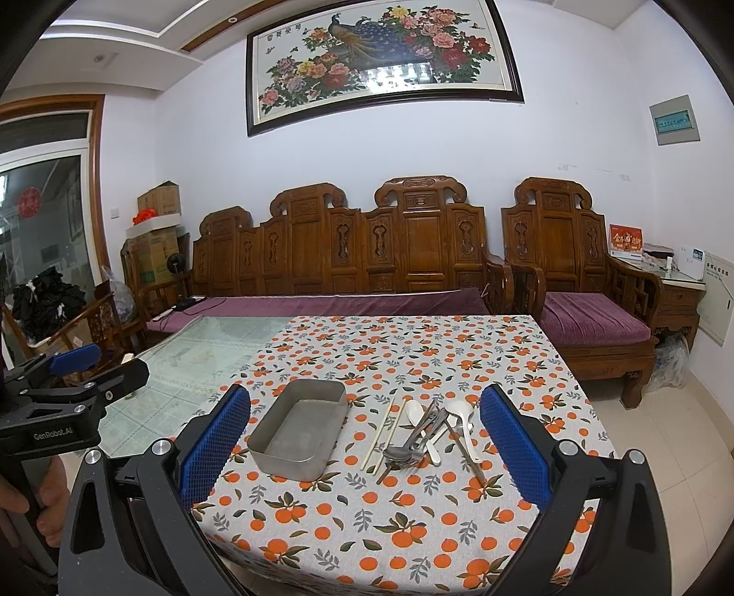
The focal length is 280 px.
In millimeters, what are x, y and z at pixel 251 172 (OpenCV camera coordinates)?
(-800, -964, 1705)

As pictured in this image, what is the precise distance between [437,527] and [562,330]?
3.012 feet

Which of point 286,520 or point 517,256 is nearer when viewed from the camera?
point 286,520

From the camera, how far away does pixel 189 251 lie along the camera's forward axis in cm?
202.4

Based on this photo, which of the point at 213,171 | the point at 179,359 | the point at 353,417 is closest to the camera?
the point at 353,417

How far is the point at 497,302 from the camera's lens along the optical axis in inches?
42.53

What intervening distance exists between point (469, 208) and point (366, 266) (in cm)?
67.8

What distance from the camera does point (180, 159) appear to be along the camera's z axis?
1.79 m

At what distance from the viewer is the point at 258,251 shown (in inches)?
70.51

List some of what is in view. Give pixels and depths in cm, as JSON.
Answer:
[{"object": "printed cloth tablecloth", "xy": [413, 513], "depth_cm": 30.3}, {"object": "dull grey metal tin", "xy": [298, 428], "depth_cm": 48.4}, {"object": "bench", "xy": [367, 247], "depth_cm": 159.8}]

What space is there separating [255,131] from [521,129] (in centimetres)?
172.0

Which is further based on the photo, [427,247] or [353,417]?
[427,247]

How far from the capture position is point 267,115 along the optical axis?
4.986ft

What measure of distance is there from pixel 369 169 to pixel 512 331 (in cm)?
124.6

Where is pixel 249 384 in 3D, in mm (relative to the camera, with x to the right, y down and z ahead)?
(-283, 184, 638)

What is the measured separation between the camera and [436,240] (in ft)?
4.89

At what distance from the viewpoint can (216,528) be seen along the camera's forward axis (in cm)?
27.0

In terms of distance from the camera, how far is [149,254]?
1646 mm
